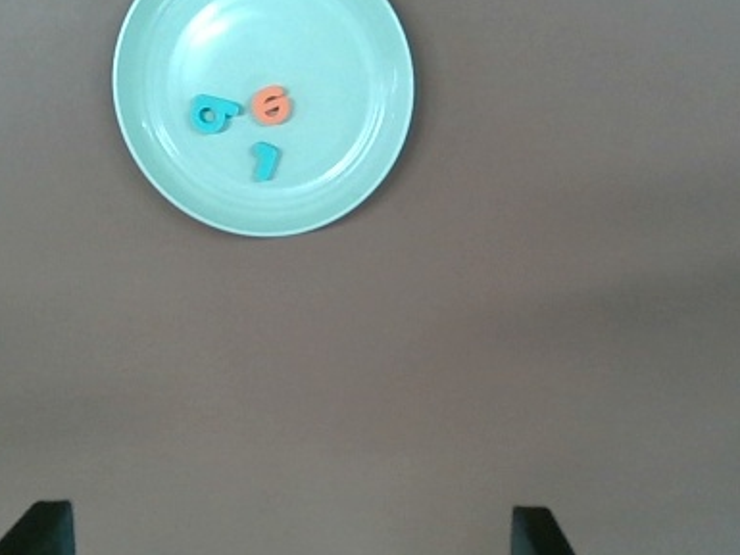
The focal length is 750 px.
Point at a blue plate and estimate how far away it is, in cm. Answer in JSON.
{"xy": [256, 10], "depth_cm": 49.8}
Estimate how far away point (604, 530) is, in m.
0.605
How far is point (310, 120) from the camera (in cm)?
51.7
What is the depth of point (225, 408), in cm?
57.8
